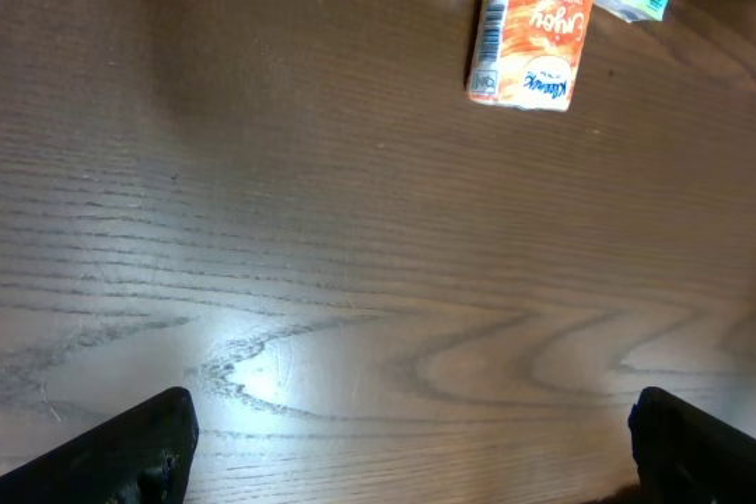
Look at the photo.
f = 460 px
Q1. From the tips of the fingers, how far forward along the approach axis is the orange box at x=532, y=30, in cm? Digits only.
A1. 17.1

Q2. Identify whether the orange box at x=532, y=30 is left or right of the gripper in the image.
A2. right

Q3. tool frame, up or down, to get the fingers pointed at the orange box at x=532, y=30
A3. up

